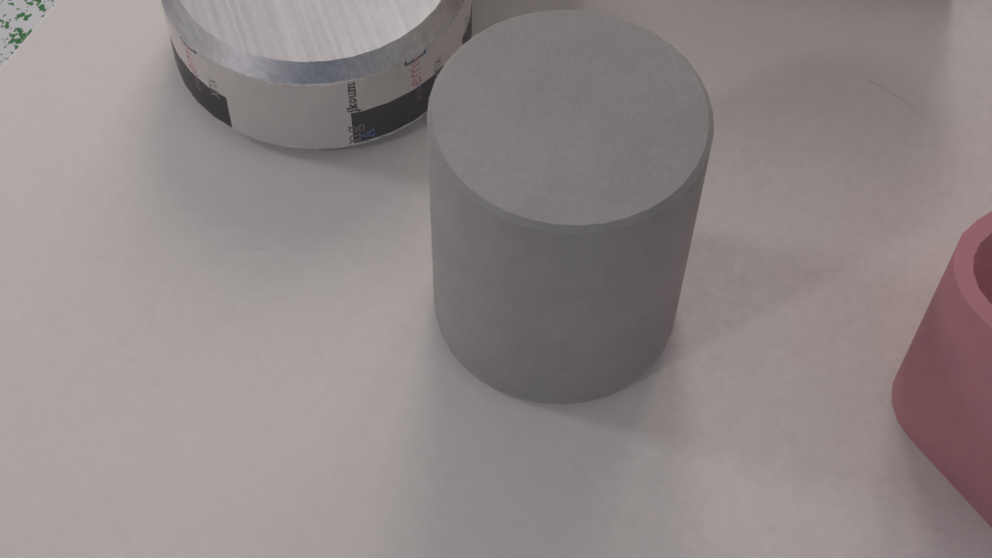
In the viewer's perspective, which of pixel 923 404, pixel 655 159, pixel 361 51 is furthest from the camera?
pixel 361 51

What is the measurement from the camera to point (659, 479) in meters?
0.367

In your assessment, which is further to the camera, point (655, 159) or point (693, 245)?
point (693, 245)

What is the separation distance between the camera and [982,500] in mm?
359

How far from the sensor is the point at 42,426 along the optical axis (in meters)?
0.373

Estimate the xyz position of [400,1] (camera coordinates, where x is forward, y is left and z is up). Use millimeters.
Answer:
(404, 25, 73)

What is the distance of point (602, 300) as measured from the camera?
1.111 ft

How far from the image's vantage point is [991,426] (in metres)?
0.341

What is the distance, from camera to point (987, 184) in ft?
1.368

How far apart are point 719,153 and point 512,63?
0.102 metres

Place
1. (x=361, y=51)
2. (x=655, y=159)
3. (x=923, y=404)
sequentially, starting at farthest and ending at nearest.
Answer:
(x=361, y=51)
(x=923, y=404)
(x=655, y=159)

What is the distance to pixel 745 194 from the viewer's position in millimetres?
414

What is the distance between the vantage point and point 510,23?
1.132ft

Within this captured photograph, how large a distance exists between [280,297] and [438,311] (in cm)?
4.3

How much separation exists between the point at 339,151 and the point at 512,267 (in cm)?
10.6

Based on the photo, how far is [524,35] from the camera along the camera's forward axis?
1.126 feet

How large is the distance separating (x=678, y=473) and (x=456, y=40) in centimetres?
13.3

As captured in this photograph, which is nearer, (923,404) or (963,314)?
(963,314)

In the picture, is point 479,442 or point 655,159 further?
point 479,442

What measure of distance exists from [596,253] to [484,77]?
48 mm

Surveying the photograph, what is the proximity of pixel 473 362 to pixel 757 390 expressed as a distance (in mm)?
71

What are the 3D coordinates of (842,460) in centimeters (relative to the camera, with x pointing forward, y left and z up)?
(37.1, -8.4, -4.4)

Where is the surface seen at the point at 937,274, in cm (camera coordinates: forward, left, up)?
(40.1, -11.6, 0.1)
